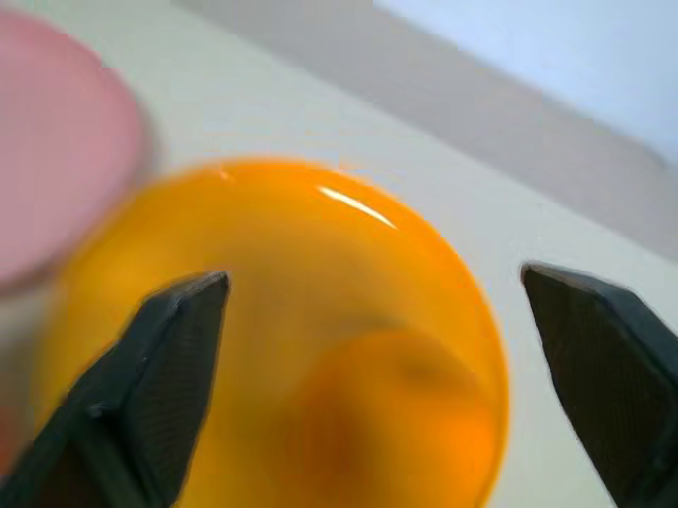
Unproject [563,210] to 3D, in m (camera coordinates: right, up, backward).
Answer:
(0.199, 0.038, -0.360)

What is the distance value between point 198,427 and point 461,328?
0.175 meters

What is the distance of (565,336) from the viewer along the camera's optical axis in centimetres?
8.3

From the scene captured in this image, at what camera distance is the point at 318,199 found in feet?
0.837

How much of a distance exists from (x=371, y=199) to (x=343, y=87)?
0.483ft

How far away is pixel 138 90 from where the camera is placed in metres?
0.264

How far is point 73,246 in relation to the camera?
0.591ft

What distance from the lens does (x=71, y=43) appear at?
0.241m

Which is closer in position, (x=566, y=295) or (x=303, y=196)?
(x=566, y=295)

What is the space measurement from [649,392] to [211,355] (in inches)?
3.08

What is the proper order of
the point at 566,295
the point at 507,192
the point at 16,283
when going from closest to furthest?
the point at 566,295
the point at 16,283
the point at 507,192

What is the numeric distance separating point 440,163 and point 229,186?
17.9 centimetres

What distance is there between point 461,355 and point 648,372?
158 millimetres

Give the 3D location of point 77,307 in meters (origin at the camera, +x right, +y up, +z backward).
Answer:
(-0.101, -0.021, -0.164)

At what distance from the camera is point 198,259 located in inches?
8.10

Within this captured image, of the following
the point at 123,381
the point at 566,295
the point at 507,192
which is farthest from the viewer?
the point at 507,192

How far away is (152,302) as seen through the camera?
7.5 centimetres

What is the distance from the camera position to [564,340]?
84mm

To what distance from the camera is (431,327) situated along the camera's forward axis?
0.227 meters

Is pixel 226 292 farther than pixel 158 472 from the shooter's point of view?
Yes

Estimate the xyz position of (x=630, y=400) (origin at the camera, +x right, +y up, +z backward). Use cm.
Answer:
(4.7, -2.3, -6.5)

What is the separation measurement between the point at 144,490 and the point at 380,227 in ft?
0.691

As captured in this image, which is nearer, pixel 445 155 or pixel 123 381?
pixel 123 381
